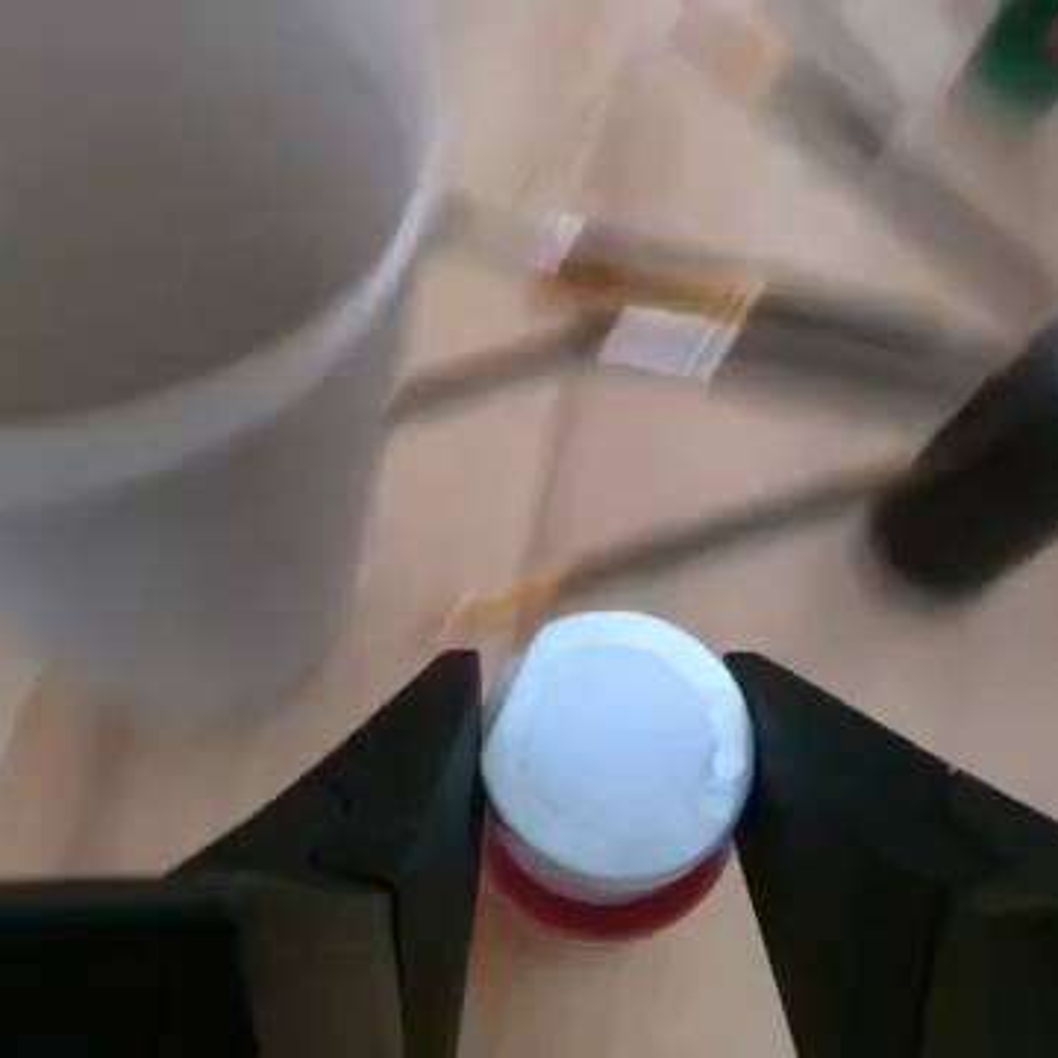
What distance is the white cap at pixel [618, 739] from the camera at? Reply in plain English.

I'd estimate 89 millimetres.

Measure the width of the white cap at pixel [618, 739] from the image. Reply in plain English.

Close to 24 millimetres.

